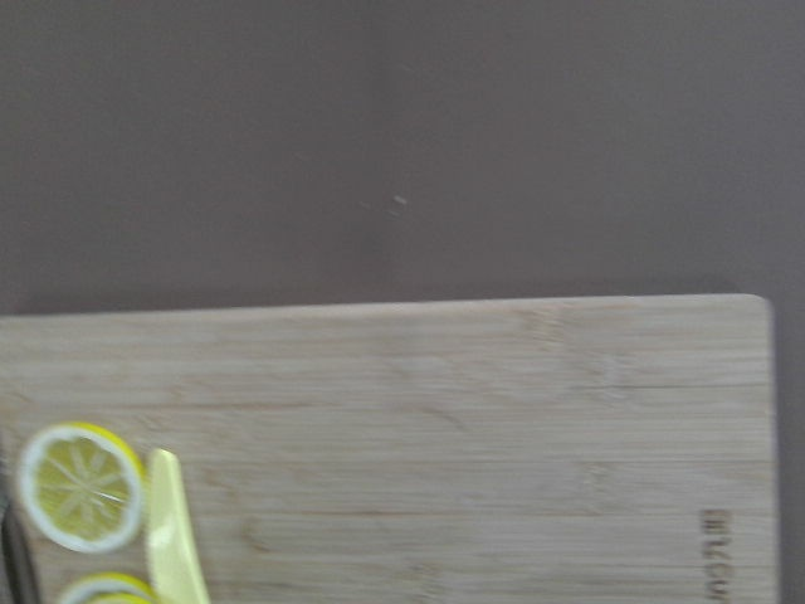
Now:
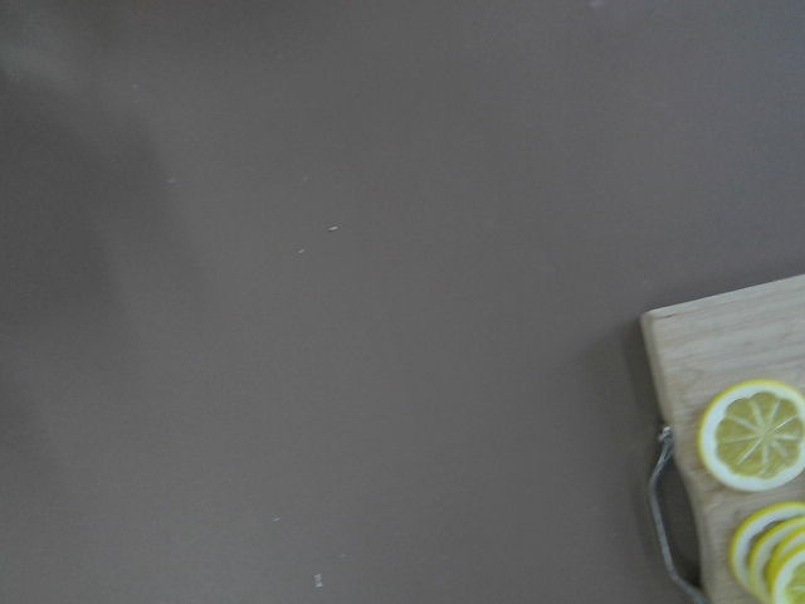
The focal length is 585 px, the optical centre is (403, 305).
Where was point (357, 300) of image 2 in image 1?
out of view
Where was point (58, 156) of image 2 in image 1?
out of view
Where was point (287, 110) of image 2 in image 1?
out of view
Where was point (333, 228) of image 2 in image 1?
out of view
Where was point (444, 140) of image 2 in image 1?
out of view
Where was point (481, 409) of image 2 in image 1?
out of view
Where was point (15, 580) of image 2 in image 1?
out of view
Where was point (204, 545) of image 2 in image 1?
out of view
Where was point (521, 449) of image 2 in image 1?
out of view
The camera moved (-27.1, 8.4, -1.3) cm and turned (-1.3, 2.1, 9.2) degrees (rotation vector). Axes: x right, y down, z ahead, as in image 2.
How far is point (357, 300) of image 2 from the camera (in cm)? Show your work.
In image 1: out of view, so can't triangulate
Estimated depth ≈ 30.2 cm
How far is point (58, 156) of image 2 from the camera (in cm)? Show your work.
In image 1: out of view, so can't triangulate
Estimated depth ≈ 29.6 cm
